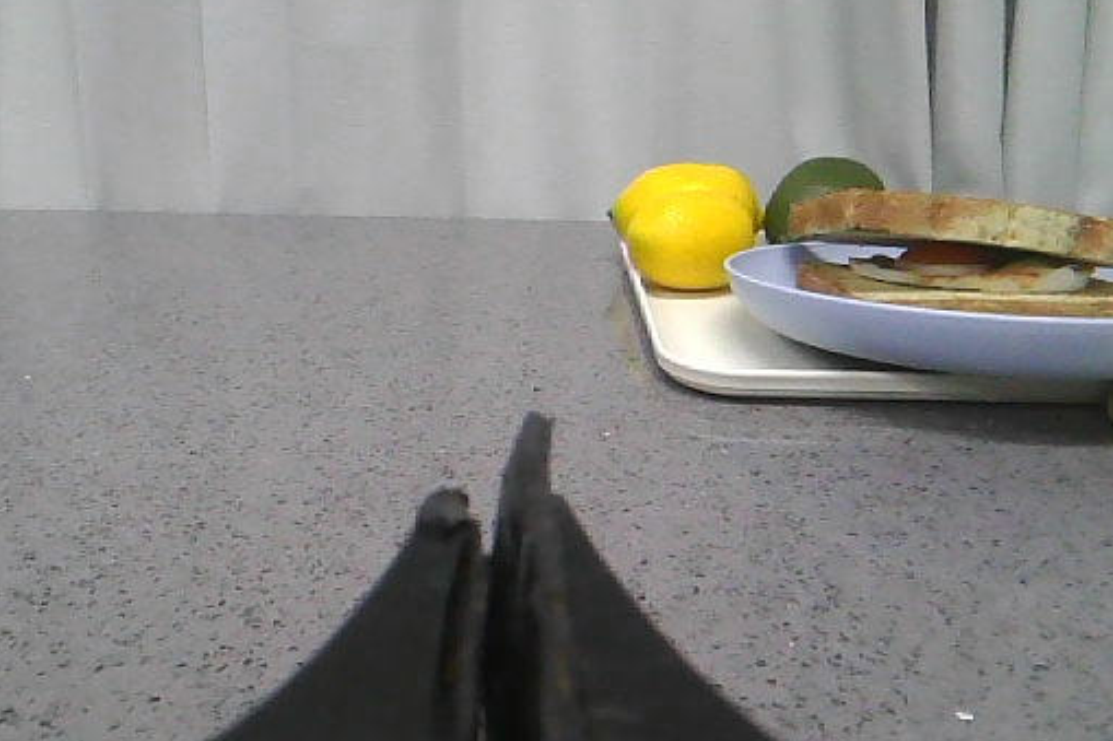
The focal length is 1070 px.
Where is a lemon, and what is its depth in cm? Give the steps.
Position in the image: (683, 237)
Edges: (626, 240), (755, 240)
Size in pixels = 755 - 626 = 129 px
Real size: about 7.1 cm
Distance from the camera = focal length * real size / size in pixels = 1070 * 7.1 / 129 = 58.9 cm
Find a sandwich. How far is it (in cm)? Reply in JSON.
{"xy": [978, 254], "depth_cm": 49.0}
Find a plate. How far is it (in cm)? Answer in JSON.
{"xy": [926, 339], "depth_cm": 41.2}
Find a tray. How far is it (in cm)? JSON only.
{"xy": [711, 346], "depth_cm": 51.5}
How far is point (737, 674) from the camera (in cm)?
27.4
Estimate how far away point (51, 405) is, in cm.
44.0
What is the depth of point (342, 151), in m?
0.776
